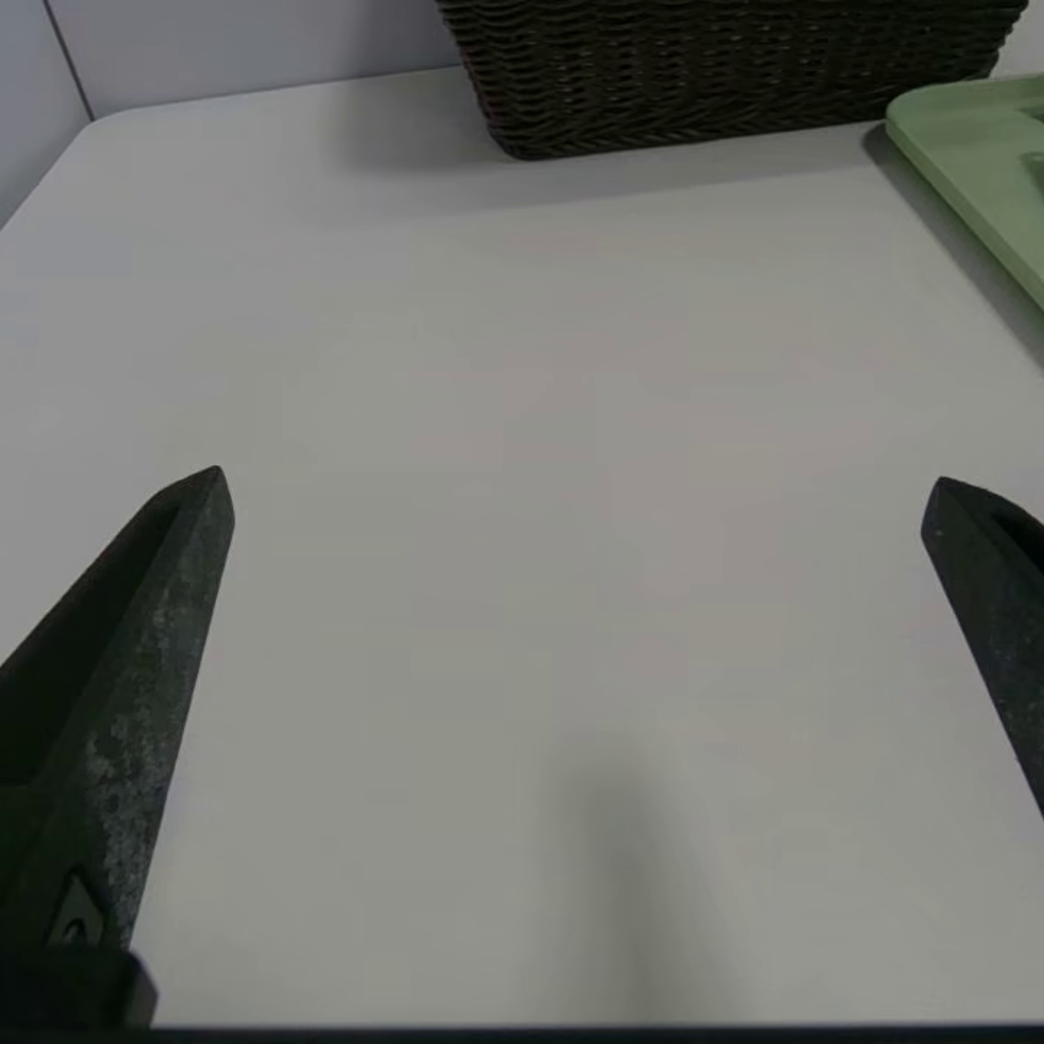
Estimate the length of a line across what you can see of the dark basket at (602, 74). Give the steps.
Actual size ≈ 22.5 cm
Edges: (471, 79), (962, 79)
Size in the image = 962 - 471 = 491 px
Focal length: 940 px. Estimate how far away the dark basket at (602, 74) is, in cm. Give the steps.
Distance = focal length * actual size / size in the image = 940 * 22.5 / 491 = 43.1 cm
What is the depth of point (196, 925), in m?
0.188
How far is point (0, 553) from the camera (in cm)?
28.0
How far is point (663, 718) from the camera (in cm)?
21.1
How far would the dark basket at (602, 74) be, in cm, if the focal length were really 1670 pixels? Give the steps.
Distance = focal length * actual size / size in the image = 1670 * 22.5 / 491 = 76.5 cm
